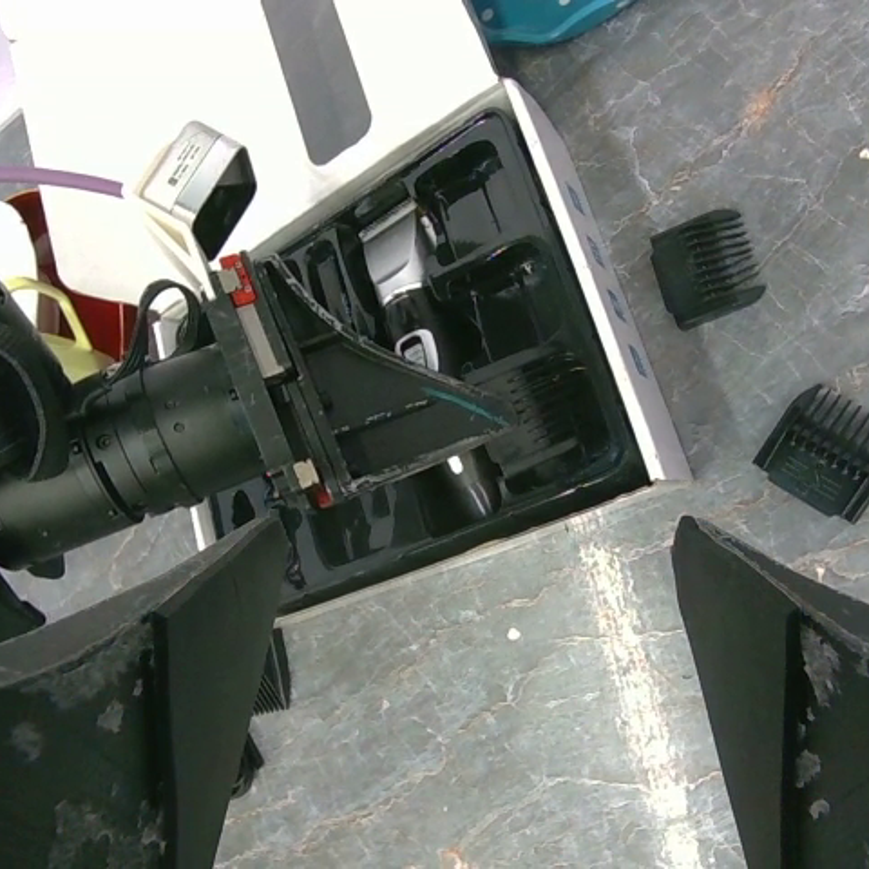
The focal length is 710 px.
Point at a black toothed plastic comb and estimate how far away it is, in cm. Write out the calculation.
Pixel: (705, 267)
Edges: (689, 221), (722, 313)
Size in pixels = √((722 − 689)² + (313 − 221)²) = 98 px
True size ≈ 4.9 cm
Depth = focal length × true size ÷ size in pixels = 710 × 4.9 ÷ 98 = 35.5 cm
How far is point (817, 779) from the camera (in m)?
0.09
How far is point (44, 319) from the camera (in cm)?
53.1
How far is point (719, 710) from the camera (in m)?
0.12
